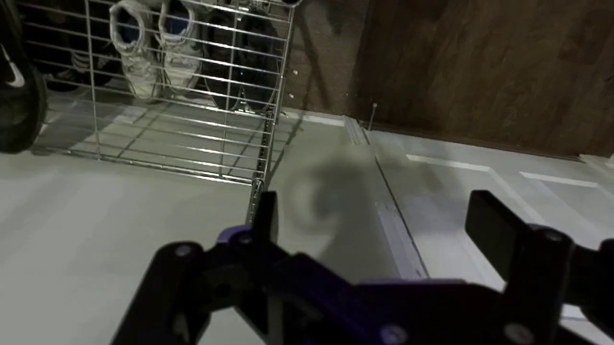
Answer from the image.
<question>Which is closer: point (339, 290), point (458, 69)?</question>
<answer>Of point (339, 290) and point (458, 69), the lower depth value goes to point (339, 290).</answer>
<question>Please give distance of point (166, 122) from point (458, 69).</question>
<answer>The actual distance between point (166, 122) and point (458, 69) is close to 1.010 metres.</answer>
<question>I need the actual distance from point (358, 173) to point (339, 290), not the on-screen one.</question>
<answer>The direct distance between point (358, 173) and point (339, 290) works out to 0.883 metres.</answer>
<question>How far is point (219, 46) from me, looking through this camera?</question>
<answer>The camera sees point (219, 46) at a depth of 0.967 metres.</answer>
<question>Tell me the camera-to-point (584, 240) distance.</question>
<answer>The range from the camera to point (584, 240) is 0.883 metres.</answer>
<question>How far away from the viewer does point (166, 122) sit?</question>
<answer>Measured from the camera, point (166, 122) is 0.995 metres away.</answer>
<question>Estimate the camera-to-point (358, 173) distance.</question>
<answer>Relative to the camera, point (358, 173) sits at a depth of 0.958 metres.</answer>
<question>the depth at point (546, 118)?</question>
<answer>Point (546, 118) lies at roughly 1.387 metres from the camera.</answer>
